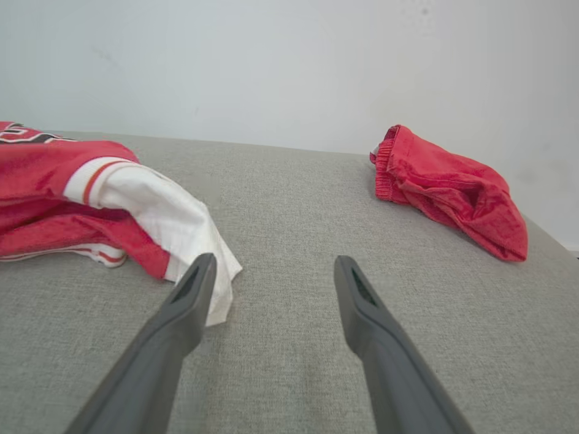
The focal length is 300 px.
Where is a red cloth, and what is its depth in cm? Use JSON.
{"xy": [433, 179], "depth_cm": 27.1}
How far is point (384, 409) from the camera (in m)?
0.069
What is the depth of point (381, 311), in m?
0.083
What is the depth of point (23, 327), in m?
0.161
